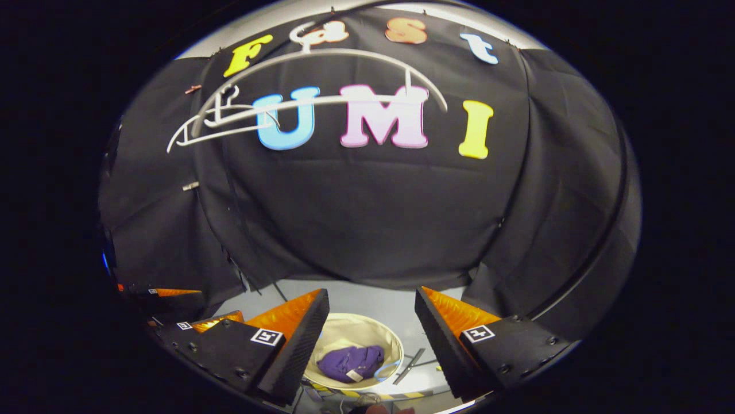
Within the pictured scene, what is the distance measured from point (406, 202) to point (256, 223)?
33.92 inches

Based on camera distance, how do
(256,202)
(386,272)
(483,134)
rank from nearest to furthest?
(483,134)
(256,202)
(386,272)

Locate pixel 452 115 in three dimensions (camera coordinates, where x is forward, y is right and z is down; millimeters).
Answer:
(622, 354, -464)

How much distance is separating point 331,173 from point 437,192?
49.5 cm

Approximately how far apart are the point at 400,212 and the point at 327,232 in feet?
1.30

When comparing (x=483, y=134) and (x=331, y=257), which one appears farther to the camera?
(x=331, y=257)

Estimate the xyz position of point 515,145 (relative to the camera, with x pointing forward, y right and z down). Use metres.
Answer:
(0.663, 0.756, -0.386)

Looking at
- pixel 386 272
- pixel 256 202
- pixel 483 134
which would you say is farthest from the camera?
pixel 386 272

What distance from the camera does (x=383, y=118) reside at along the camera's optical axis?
637mm

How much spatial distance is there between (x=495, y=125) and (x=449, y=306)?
3.016ft

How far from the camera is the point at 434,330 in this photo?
0.281 ft

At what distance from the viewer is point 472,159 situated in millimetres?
728

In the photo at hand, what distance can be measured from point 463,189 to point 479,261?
0.71 meters

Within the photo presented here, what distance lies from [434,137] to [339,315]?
830mm

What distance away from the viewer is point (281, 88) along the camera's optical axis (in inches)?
21.69

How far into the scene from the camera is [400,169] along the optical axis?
0.76 metres

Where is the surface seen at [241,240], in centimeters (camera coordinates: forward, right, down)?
(97.7, -83.2, 21.4)

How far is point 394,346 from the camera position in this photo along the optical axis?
1.219 ft

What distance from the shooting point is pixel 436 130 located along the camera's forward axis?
26.21 inches

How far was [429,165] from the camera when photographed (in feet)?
2.46

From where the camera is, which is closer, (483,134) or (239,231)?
(483,134)

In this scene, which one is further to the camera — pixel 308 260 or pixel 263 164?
pixel 308 260

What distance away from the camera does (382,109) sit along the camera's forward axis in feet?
2.03
